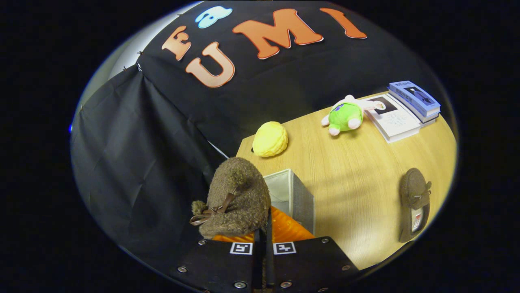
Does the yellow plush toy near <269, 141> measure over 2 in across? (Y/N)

Y.

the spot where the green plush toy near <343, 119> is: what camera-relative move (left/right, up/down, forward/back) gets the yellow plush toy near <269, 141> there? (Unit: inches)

right: 9.3, up: 3.0, back: 5.7

